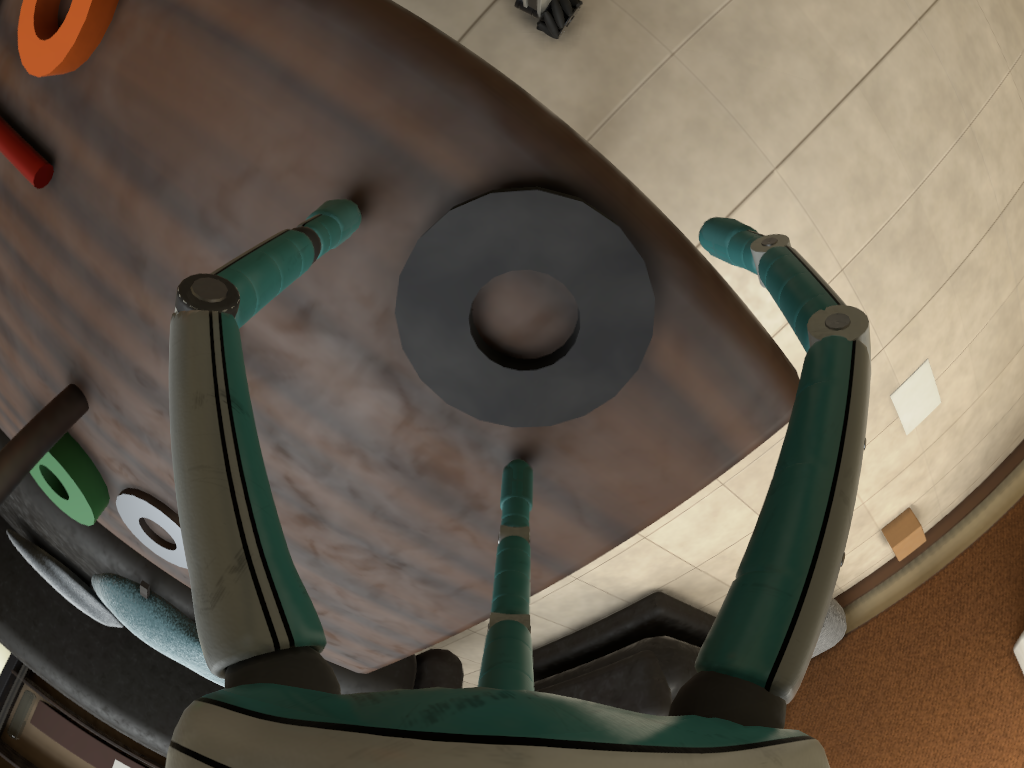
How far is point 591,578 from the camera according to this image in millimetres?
1659

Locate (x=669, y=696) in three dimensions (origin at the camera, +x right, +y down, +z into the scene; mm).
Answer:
(554, 1099, 1236)

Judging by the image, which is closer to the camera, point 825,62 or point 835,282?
point 825,62

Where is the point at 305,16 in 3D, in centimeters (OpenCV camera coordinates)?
(-7.8, -13.9, 11.6)

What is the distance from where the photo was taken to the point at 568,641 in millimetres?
1886

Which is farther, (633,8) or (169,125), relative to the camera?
(633,8)

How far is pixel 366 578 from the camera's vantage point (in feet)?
0.982

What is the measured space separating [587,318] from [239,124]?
16.6cm

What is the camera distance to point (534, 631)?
1.940 m

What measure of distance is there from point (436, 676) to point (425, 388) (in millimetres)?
1808

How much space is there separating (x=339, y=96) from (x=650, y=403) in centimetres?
18.8

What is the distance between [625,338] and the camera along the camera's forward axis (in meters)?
0.175

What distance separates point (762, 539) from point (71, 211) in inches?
12.77

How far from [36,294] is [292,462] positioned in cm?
23.6

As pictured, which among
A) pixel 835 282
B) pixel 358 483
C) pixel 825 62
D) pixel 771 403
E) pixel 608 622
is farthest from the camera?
pixel 608 622

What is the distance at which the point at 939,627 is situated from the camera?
118.3 centimetres

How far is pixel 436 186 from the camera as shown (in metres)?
0.155

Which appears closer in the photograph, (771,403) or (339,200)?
(339,200)

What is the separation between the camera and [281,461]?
0.237 m

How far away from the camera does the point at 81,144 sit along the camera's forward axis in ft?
0.432

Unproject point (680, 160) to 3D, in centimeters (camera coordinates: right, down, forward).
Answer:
(36.8, -48.8, 84.4)

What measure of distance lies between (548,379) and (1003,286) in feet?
6.210

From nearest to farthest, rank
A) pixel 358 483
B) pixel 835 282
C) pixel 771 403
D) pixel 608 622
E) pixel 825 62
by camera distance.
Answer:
pixel 771 403
pixel 358 483
pixel 825 62
pixel 835 282
pixel 608 622
